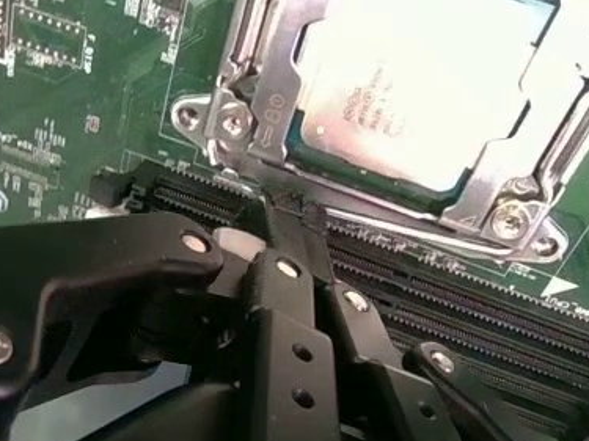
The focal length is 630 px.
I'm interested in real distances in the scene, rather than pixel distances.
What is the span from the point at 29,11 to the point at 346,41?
0.262 ft

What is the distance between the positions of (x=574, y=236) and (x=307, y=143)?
68mm

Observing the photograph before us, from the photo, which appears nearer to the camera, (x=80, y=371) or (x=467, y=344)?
(x=80, y=371)

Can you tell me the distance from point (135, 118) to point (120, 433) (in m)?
0.108

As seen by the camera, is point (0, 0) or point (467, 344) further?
point (467, 344)

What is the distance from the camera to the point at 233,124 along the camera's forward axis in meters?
0.152

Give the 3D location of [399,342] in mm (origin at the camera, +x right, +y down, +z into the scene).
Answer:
(29, 34, 175)

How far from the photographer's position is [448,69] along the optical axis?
0.446ft

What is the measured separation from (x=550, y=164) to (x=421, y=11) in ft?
0.145

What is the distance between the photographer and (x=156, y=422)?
7.4cm

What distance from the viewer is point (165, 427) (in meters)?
0.074

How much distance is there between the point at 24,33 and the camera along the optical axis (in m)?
0.156

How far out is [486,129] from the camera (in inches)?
5.56

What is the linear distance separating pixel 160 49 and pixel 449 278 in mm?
93

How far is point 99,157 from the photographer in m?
0.168

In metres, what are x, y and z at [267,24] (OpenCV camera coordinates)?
(-0.006, -0.043, 0.139)

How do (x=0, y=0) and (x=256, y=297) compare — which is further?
(x=0, y=0)

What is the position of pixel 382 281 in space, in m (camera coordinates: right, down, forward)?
(0.023, 0.016, 0.169)

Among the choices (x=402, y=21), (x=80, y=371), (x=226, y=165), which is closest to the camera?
(x=80, y=371)

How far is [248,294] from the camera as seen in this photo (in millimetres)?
108

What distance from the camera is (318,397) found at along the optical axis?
83 millimetres

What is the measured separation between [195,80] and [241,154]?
0.069ft

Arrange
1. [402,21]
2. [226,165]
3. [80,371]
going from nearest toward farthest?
[80,371] → [402,21] → [226,165]
